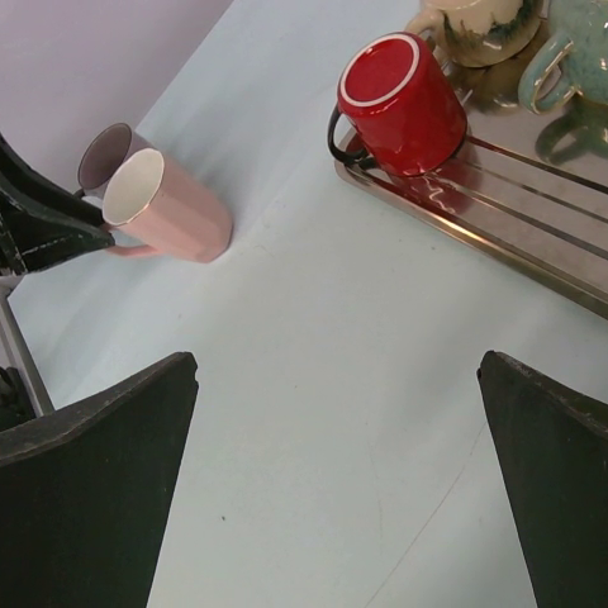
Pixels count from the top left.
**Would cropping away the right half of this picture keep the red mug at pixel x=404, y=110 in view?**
No.

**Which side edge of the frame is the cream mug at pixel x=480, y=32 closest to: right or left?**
Right.

